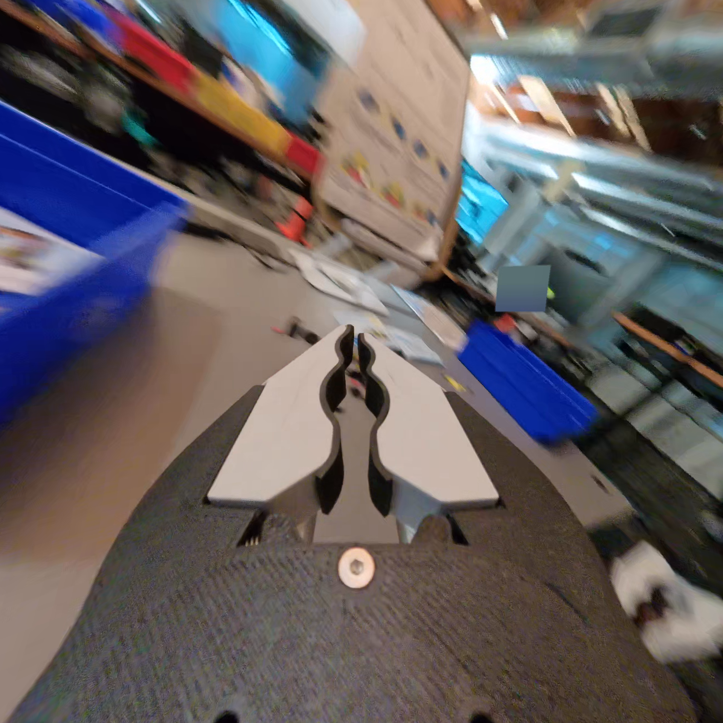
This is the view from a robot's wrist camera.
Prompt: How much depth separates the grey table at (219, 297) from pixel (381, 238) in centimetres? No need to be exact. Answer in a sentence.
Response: The depth gap between the grey table at (219, 297) and the farther pixel (381, 238) is 19 centimeters.

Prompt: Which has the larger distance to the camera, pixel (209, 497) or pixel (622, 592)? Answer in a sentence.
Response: Of the two, pixel (209, 497) and pixel (622, 592), the farther is pixel (622, 592).

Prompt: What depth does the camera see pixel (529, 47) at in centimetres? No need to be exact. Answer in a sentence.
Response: From the viewpoint of this photo, pixel (529, 47) is 285 centimeters away.

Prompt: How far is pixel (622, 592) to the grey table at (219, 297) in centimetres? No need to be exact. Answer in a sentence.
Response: The 3D distance between pixel (622, 592) and the grey table at (219, 297) comes to 53 centimeters.

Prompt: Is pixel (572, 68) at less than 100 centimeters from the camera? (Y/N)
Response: N.

